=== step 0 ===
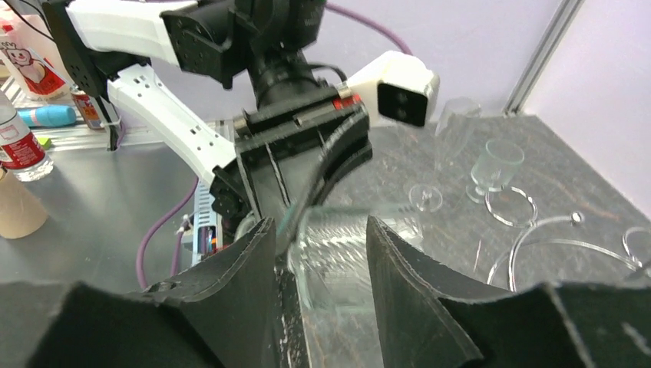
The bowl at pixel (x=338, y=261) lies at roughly 184mm from the camera.
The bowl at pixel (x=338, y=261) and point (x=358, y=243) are 15mm apart.
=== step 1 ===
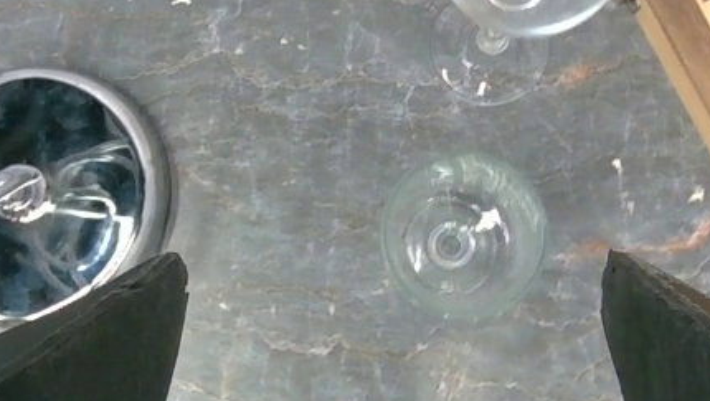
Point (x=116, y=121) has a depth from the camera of 397mm.
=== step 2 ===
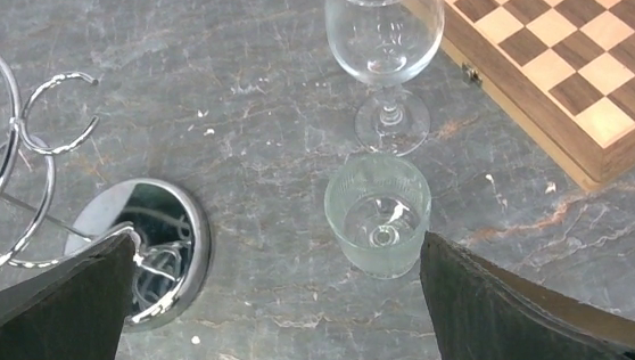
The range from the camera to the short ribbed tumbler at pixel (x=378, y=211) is 434mm.
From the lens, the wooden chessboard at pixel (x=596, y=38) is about 434mm away.
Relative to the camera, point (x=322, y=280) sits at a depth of 419mm.
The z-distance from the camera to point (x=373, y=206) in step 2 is 437mm.
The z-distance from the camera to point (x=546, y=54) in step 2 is 436mm.
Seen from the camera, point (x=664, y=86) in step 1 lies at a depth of 397mm.
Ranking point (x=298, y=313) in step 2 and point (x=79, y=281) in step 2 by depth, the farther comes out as point (x=298, y=313) in step 2.
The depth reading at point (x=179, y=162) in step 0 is 668mm.
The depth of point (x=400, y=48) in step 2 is 315mm.
